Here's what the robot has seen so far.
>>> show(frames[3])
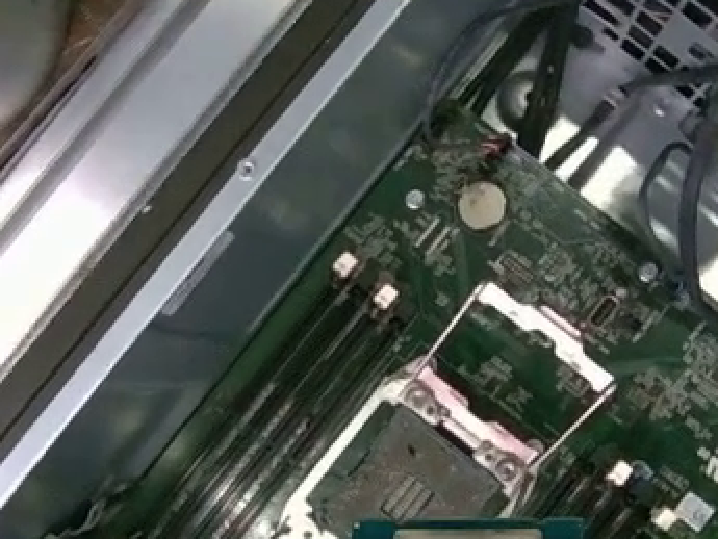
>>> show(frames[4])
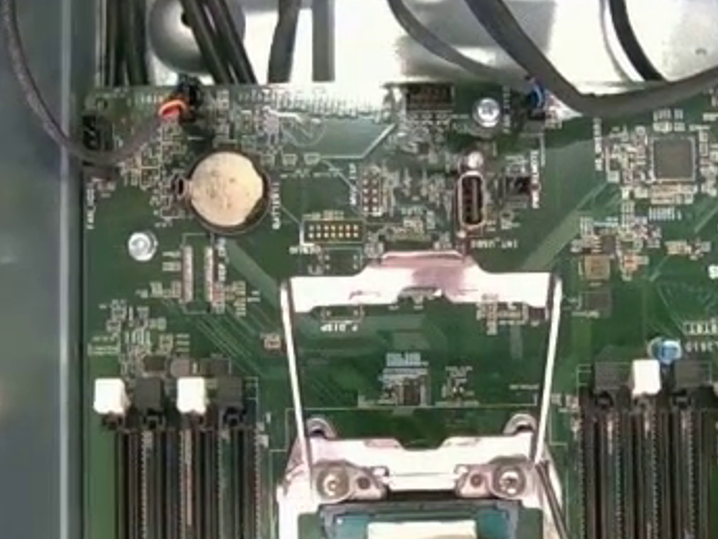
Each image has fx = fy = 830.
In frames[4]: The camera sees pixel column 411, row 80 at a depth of 24.5 cm.
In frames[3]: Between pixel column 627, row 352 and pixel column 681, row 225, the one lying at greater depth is pixel column 627, row 352.
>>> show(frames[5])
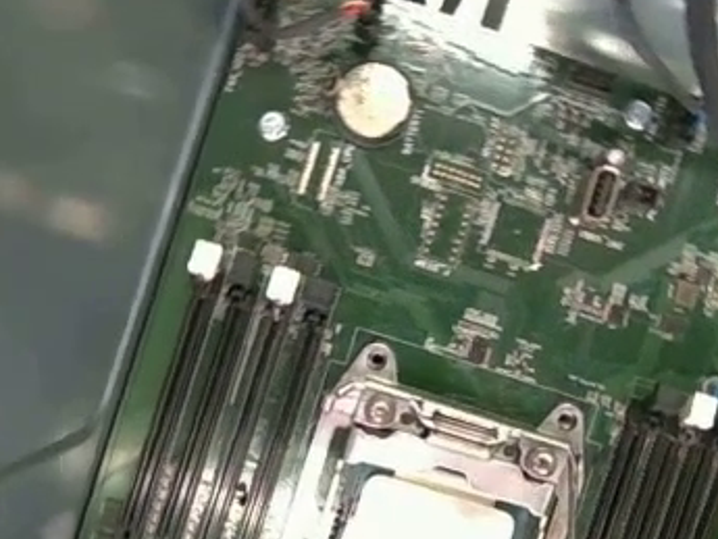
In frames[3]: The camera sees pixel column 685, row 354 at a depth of 32.8 cm.
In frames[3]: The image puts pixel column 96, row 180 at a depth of 38.5 cm.
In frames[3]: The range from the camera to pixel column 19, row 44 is 35.9 cm.
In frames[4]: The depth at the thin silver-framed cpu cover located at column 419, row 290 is 22.2 cm.
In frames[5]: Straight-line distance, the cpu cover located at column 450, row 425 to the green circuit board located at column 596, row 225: 6.9 cm.
